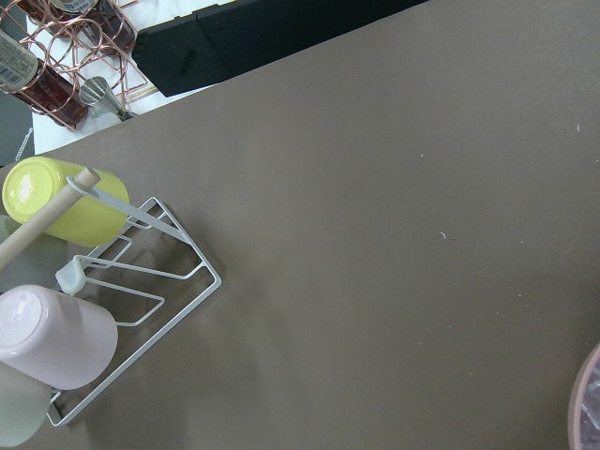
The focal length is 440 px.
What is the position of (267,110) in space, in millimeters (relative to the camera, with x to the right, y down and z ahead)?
(-38, -136, 504)

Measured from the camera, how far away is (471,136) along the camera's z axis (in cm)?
43.9

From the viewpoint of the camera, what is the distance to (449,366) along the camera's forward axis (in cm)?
38.8

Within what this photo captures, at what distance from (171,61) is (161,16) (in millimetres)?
217

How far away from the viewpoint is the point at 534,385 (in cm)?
36.8

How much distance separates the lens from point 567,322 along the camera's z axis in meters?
0.38

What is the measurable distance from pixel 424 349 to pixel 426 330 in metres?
0.02

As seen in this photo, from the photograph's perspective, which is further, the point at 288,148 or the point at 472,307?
the point at 288,148

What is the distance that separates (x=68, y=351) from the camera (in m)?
0.34

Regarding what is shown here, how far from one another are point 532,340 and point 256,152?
0.33 meters

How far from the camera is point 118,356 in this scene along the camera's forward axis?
46.2cm

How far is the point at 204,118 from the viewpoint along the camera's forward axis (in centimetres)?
52.1

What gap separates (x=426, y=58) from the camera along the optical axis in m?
0.47

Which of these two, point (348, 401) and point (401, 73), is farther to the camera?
point (401, 73)

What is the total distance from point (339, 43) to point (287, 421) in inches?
16.17

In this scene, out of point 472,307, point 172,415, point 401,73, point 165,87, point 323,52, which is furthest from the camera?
point 165,87

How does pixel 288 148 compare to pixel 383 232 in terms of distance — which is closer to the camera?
pixel 383 232

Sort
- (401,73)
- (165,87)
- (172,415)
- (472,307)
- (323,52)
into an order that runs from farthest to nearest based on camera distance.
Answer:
(165,87) → (323,52) → (401,73) → (172,415) → (472,307)

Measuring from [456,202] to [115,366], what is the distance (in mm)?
387

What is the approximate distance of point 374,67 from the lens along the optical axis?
486 mm

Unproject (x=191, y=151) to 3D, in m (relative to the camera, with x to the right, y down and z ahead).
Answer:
(-0.128, -0.090, 0.513)

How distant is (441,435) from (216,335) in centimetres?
23.0

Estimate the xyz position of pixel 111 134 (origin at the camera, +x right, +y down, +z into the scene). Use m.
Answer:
(-0.237, -0.116, 0.546)
